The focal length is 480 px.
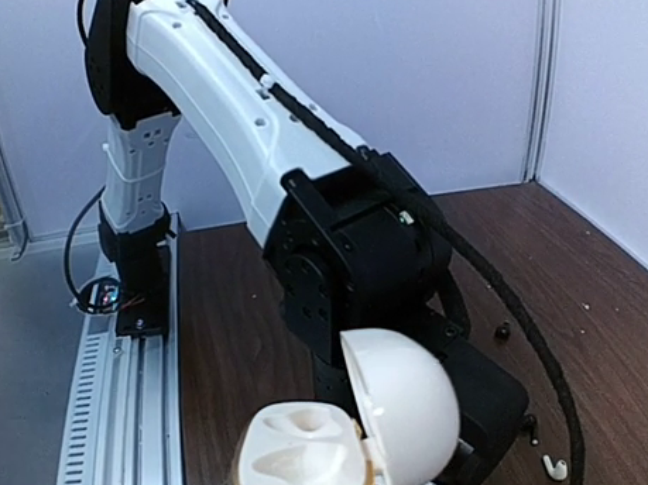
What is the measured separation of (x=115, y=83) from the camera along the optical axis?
1.025 feet

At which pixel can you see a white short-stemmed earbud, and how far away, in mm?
(556, 467), 375 mm

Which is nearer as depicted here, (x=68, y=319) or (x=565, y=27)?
(x=68, y=319)

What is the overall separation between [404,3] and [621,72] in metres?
0.385

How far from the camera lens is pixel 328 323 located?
0.206 meters

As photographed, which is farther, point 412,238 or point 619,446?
point 619,446

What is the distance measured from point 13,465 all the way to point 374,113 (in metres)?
0.746

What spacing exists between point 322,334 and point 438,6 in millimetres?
718

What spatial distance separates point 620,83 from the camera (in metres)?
0.673

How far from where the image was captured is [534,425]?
42.2 cm

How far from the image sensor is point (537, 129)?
903 millimetres

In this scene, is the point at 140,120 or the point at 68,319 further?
the point at 68,319

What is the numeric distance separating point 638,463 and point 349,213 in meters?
0.416

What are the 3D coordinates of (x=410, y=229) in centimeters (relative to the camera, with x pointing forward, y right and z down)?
(21.8, 4.0, -0.6)

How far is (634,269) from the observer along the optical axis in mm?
644

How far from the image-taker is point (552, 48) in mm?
809

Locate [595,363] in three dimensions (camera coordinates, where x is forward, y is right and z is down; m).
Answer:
(0.494, 0.323, 0.140)

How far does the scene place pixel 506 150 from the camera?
926 mm
